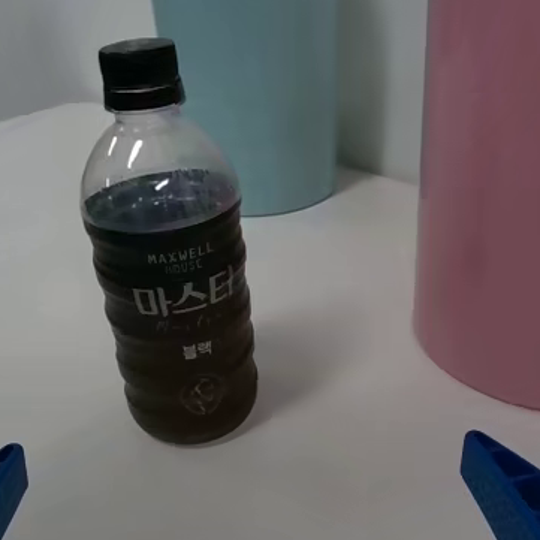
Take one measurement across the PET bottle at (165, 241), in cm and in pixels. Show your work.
True size ≈ 6.4 cm
Opposite edges: (93, 255), (241, 228)
Apparent size = √((241 − 93)² + (255 − 228)²) = 150 px
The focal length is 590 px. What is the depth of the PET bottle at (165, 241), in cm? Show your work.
Distance = focal length × true size ÷ apparent size = 590 × 6.4 ÷ 150 = 25.2 cm
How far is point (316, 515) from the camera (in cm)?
25.0
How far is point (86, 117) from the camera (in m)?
0.862
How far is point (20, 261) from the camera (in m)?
0.483
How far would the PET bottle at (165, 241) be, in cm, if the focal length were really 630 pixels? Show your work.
Distance = focal length × true size ÷ apparent size = 630 × 6.4 ÷ 150 = 26.9 cm
